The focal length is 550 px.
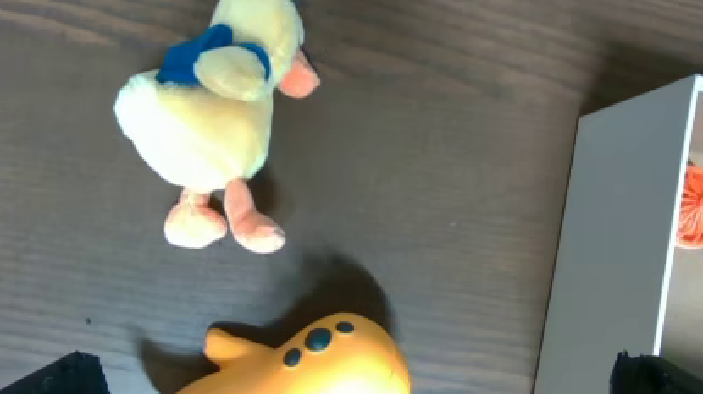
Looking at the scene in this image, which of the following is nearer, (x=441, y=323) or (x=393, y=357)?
(x=393, y=357)

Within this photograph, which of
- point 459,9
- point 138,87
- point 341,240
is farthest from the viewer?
point 459,9

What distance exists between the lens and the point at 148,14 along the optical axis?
1.050ft

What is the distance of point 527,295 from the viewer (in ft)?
1.128

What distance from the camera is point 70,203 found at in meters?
0.306

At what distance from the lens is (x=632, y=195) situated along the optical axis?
280 mm

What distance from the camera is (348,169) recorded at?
13.06 inches

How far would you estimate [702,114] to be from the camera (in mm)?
291

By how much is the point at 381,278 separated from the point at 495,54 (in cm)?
16.0

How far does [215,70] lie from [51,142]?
4.97 inches

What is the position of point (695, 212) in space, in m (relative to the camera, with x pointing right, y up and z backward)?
(0.207, -0.009, -0.327)

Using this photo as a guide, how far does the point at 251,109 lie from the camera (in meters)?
0.272

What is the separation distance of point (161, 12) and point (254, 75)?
109mm

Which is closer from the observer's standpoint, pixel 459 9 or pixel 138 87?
pixel 138 87

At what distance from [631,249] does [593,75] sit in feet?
0.465

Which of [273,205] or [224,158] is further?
[273,205]

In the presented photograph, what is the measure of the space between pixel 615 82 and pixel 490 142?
10.0 centimetres

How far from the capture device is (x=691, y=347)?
358mm

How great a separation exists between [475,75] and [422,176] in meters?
0.075

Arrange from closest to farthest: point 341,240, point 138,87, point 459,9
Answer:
point 138,87 → point 341,240 → point 459,9

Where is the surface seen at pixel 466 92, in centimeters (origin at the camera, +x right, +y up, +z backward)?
(7.3, 6.6, -34.7)

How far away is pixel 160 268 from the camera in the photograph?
1.020ft

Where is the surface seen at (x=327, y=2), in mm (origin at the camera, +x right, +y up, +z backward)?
(-15, 120, -337)
